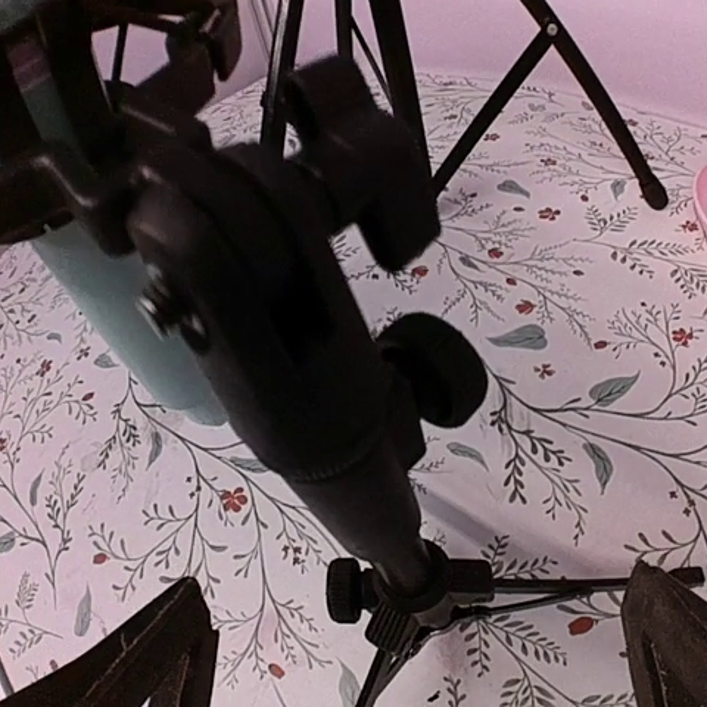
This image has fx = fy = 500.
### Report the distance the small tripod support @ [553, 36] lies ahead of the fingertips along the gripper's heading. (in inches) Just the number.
9.7

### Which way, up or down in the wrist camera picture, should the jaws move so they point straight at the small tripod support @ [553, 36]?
up

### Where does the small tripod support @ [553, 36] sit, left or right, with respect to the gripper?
right

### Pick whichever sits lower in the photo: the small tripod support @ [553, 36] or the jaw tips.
the jaw tips

